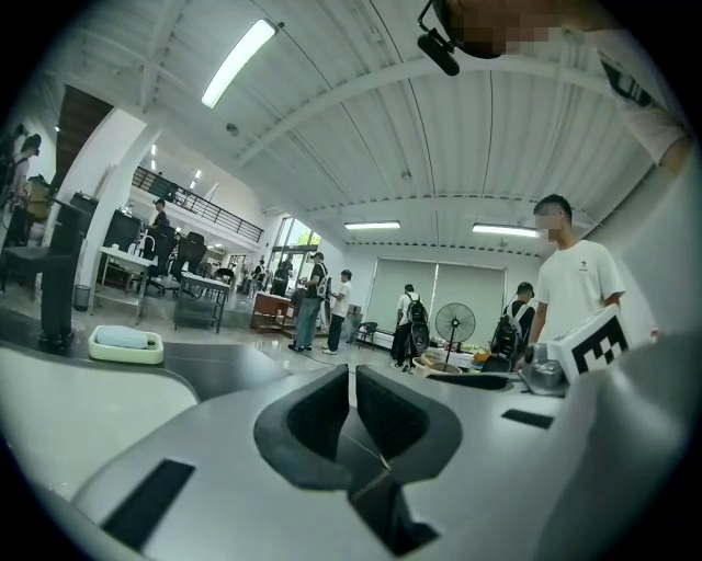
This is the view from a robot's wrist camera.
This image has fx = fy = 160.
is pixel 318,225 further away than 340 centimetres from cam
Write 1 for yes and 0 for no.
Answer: 1
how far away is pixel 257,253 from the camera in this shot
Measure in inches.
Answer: About 229.9 inches.
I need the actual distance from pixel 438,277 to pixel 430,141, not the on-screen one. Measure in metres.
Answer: approx 3.754 metres
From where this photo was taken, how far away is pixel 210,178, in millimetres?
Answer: I'd estimate 4306 millimetres.
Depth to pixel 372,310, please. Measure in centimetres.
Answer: Around 538.0 centimetres.
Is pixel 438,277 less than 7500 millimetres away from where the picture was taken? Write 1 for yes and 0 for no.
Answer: 1
